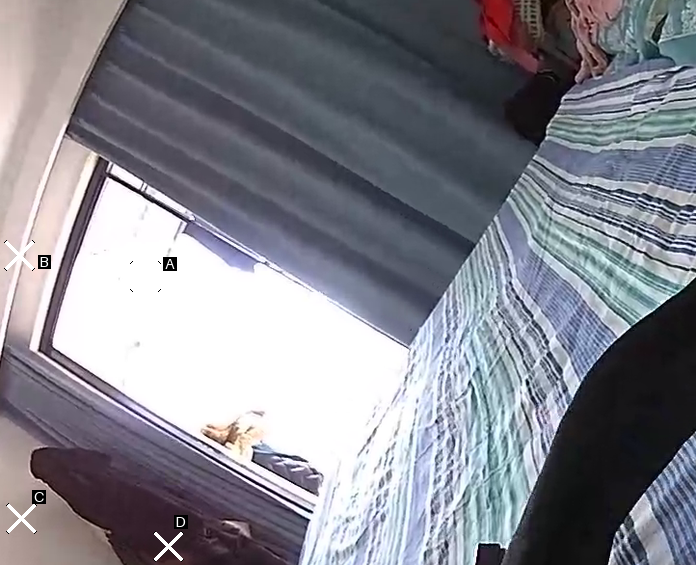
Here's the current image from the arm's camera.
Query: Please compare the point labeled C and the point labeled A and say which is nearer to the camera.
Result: The point labeled C.
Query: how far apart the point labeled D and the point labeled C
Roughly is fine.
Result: 0.8 m.
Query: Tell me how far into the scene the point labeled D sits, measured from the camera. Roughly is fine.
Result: 2.4 m.
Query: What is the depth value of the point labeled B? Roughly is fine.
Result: 2.7 m.
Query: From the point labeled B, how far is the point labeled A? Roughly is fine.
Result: 0.9 m.
